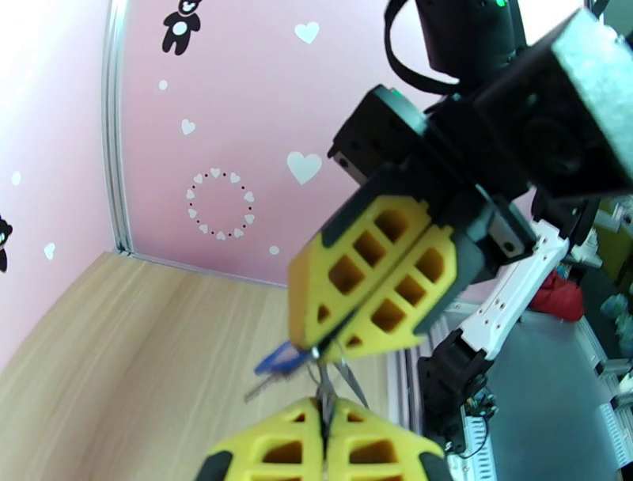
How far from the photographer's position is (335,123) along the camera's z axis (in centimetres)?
59.9

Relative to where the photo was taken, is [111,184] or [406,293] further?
[111,184]

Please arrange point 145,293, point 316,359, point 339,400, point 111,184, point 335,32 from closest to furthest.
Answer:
point 339,400 < point 316,359 < point 335,32 < point 145,293 < point 111,184

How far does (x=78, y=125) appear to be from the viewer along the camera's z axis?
0.52 m

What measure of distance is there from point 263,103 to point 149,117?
27.2 cm

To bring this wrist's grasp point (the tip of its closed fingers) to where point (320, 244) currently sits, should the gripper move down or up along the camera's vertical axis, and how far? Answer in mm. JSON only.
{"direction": "up", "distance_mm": 50}

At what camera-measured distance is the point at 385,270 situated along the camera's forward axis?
0.11 meters

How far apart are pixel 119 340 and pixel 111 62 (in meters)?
0.60

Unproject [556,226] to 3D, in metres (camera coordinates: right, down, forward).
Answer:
(0.310, -0.029, 0.358)

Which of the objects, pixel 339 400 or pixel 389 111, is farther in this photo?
pixel 389 111

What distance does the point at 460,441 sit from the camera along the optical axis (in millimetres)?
405

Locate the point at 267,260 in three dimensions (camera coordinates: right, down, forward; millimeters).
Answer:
(-131, 28, 758)

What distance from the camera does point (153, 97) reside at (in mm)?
595

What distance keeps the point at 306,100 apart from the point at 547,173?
22.72 inches

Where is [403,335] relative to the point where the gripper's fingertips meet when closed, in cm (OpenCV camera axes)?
(2.5, -1.9, 1.8)

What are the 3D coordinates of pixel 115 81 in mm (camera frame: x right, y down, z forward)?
(-480, -383, 563)

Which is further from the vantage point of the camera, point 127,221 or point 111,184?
point 127,221

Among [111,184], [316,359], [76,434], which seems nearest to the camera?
[316,359]

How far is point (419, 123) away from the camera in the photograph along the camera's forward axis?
115 millimetres

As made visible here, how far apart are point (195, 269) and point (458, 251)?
77.1cm

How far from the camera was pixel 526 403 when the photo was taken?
47.4 centimetres

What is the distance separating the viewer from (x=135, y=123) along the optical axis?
0.62 meters

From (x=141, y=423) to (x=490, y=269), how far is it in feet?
1.57

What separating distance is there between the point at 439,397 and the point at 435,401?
1.2 cm

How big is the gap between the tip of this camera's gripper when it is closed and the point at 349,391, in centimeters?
44.0

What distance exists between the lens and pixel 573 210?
0.34m

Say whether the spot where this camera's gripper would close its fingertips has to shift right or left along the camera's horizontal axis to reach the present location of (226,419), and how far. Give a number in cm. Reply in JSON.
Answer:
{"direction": "left", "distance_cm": 14.2}
